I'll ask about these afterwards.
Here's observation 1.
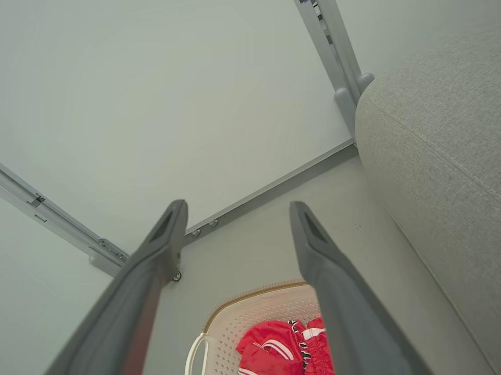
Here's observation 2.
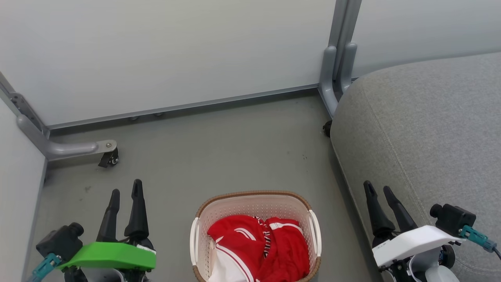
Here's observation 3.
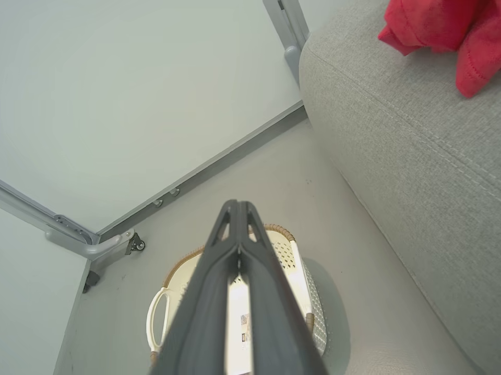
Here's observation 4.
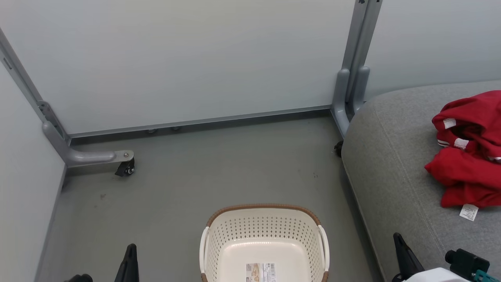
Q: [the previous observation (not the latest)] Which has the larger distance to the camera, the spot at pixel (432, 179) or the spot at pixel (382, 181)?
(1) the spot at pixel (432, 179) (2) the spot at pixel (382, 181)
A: (2)
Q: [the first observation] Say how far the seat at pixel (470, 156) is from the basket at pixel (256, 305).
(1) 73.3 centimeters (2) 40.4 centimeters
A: (2)
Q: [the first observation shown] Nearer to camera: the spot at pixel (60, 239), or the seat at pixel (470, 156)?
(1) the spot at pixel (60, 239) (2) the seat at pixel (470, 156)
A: (2)
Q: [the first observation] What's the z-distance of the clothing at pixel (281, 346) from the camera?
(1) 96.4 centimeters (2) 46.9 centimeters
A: (2)
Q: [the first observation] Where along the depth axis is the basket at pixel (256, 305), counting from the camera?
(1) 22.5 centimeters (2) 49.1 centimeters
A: (2)
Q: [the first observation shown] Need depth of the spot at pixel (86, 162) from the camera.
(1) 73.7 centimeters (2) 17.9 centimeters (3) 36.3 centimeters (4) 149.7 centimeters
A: (1)
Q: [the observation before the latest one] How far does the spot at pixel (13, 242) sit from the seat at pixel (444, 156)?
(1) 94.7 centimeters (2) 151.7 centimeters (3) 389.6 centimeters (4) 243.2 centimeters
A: (1)
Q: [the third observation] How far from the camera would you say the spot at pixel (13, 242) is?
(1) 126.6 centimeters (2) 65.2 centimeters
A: (2)
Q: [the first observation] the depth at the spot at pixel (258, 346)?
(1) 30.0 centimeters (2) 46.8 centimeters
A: (2)
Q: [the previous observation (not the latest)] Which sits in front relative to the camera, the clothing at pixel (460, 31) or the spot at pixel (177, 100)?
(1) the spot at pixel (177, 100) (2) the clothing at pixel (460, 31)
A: (2)
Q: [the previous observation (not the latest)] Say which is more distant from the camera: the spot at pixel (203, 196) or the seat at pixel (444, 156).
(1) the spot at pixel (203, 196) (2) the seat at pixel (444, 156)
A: (1)
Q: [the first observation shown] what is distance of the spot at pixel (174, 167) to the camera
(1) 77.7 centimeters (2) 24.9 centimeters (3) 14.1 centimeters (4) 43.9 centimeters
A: (1)
